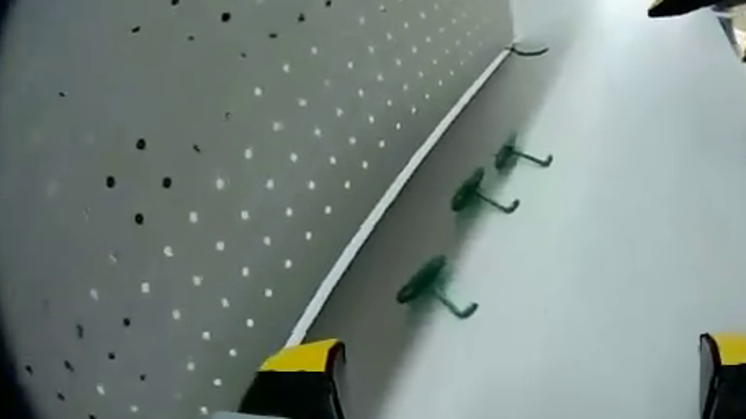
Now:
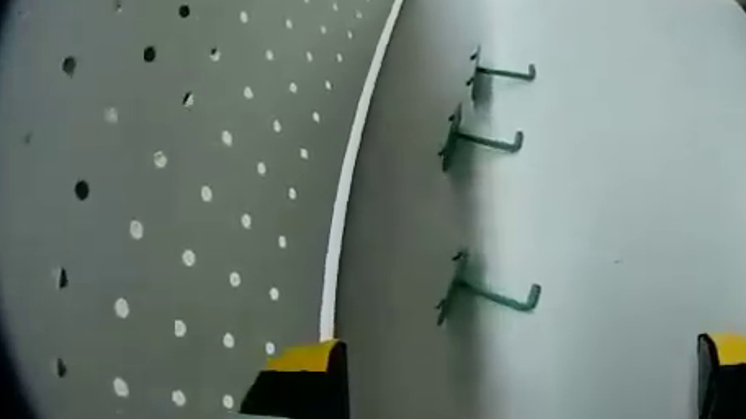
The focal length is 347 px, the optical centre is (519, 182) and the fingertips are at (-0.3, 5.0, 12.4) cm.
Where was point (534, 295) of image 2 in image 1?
[470, 309]
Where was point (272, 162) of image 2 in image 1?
[320, 183]
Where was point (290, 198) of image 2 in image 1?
[325, 212]
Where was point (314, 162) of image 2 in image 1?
[353, 195]
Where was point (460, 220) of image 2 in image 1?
[450, 245]
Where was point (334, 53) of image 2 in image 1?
[394, 121]
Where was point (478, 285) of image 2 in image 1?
[440, 289]
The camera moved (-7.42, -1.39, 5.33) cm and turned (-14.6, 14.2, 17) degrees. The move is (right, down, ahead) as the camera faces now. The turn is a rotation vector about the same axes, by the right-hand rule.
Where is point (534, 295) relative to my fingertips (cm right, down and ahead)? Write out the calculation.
Same point in image 1: (470, 309)
Lens distortion: small
Corrected for the turn = (470, 309) rotated by (14.6, -14.2, -17) degrees = (412, 241)
Disparity in x = 412 - 534 = -122 px
Pixels from centre = 412 - 519 = -107 px
Depth = (focal length · move right - pixels from centre · move ahead) / disparity = (347 · (-7.42) - (-107) · 5.33) / (-122) = (-2574.74 - (-570.31)) / (-122) = -2004.43 / (-122) = 16.4 cm
Right of the camera ≈ 0.7 cm
Down from the camera ≈ 5.6 cm
Offset = (right, down, depth) - fingertips = (0.7, 5.6, 16.4) - (-0.3, 5.0, 12.4) = (1.0, 0.6, 4.0) cm
Between the fingers? no
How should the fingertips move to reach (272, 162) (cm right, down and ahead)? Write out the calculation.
Same point in image 1: (320, 183)
Lens distortion: too large to triangulate
Depth by eye ≈ 13.4 cm
Right of the camera ≈ -11.7 cm
Down from the camera ≈ -0.9 cm
Offset = (right, down, depth) - fingertips = (-11.7, -0.9, 13.4) - (-0.3, 5.0, 12.4) = (-11.4, -5.9, 1.0) cm
Between the fingers? no
